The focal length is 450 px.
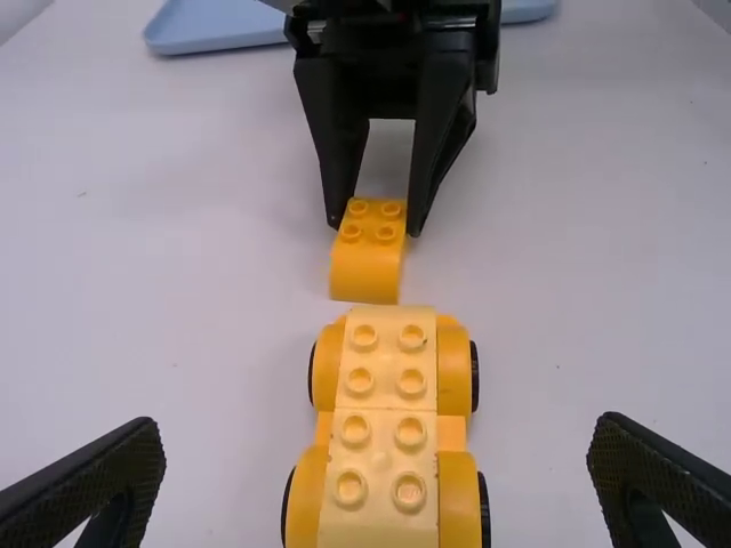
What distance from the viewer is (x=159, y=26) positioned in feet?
1.42

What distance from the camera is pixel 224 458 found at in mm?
170

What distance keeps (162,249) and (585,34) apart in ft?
1.20

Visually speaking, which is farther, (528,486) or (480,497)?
(528,486)

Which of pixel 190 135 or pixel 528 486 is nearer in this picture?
pixel 528 486

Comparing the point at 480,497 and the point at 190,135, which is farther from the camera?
the point at 190,135

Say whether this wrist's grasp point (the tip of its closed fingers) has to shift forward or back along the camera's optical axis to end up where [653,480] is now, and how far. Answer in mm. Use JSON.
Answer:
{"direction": "back", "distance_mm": 21}

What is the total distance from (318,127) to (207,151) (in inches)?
5.06

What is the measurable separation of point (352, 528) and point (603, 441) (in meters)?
0.07

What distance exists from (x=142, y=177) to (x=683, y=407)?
1.045 feet

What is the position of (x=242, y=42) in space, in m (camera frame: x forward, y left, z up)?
(0.392, 0.118, 0.209)

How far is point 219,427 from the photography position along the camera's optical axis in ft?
0.58

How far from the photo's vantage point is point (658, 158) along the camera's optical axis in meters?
0.26

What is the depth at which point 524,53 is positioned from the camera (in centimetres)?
35.3

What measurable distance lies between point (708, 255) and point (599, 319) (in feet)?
0.23

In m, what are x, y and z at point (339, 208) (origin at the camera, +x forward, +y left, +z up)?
(0.220, 0.018, 0.035)

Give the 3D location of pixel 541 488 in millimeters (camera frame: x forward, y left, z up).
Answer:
(153, -58, -73)

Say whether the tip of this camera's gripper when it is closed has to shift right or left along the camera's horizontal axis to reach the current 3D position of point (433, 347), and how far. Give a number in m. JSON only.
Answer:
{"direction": "right", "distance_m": 0.019}

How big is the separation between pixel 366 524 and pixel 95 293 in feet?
0.62

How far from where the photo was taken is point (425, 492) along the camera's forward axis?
11.9 cm

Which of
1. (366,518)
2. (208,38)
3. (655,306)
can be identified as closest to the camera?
(366,518)

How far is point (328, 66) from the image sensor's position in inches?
7.98

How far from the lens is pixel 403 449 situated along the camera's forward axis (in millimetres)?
128

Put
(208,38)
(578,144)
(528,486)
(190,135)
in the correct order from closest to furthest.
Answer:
1. (528,486)
2. (578,144)
3. (190,135)
4. (208,38)

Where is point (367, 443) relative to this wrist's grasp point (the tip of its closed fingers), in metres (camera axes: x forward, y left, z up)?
(0.035, 0.003, -0.014)

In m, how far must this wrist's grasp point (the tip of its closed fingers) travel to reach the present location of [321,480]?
0.04

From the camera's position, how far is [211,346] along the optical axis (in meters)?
0.20
